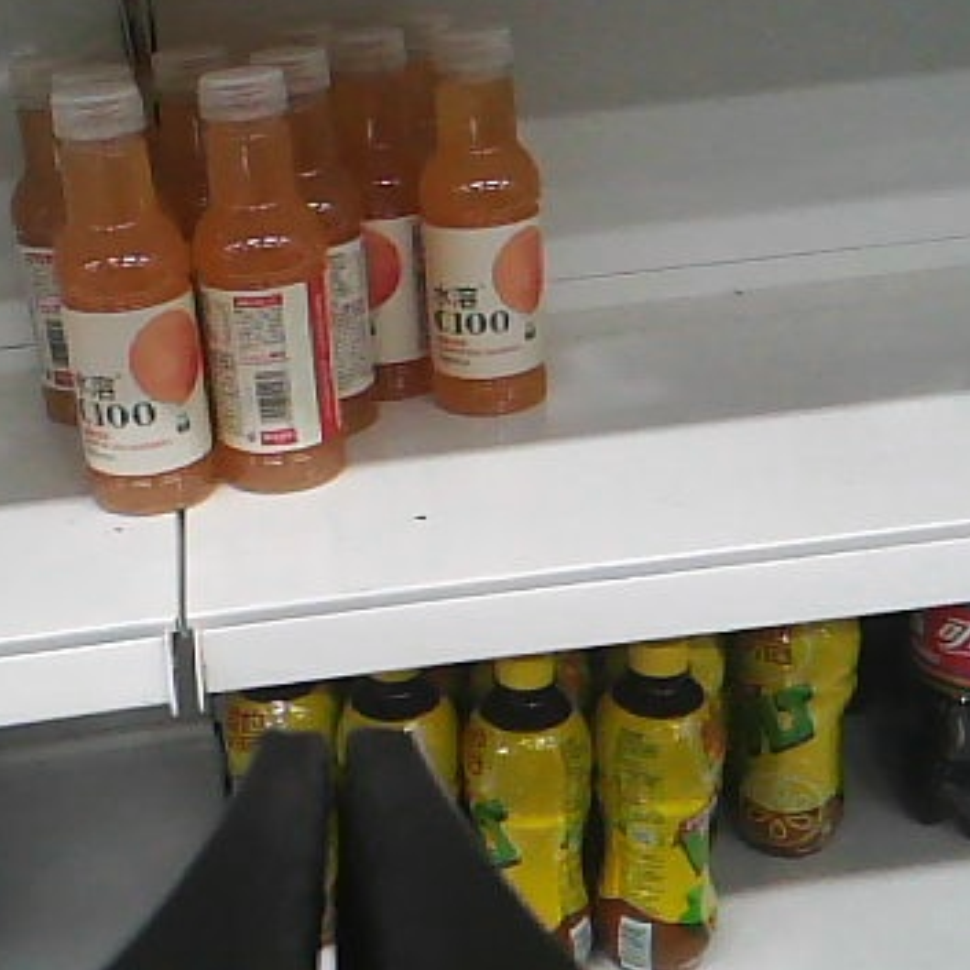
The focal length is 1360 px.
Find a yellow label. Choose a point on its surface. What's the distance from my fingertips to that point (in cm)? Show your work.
Where the fingertips would meet: pixel (333, 831), depth: about 12.0 cm
Yellow label: pixel (652, 759), depth: about 69.2 cm
Forward = object depth - fingertip depth = 69.2 - 12.0 = 57.2 cm
Right of the fingertips: about 16.3 cm
Down from the fingertips: about 10.6 cm
Straight-line distance = sqrt(forward^2 + right^2 + down^2) = sqrt(57.2^2 + 16.3^2 + 10.6^2) = 60.4 cm
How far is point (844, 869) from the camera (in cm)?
81.3
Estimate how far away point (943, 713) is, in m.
0.802
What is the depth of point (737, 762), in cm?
81.8
